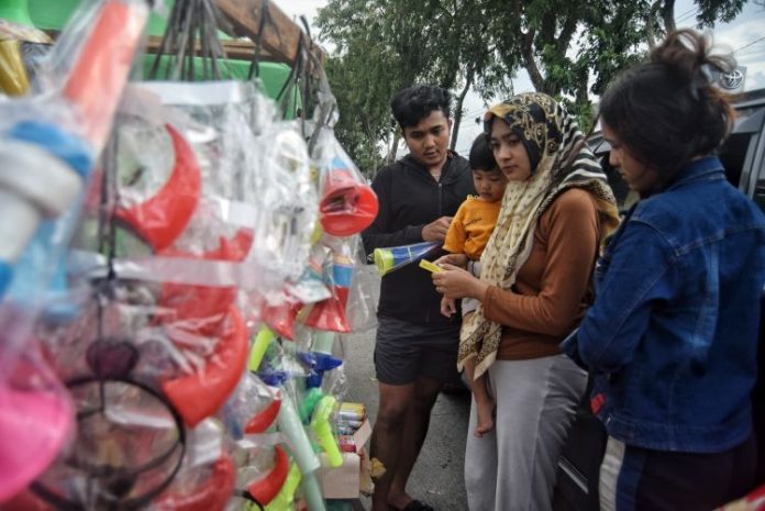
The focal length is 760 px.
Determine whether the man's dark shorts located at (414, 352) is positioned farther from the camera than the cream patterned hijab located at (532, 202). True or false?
True.
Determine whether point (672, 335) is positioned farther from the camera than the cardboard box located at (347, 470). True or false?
False.
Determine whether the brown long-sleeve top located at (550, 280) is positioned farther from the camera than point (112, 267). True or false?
True.
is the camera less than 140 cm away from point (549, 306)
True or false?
False.
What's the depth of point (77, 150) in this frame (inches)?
39.4 in.
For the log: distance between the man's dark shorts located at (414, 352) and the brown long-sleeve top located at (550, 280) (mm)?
906 mm.
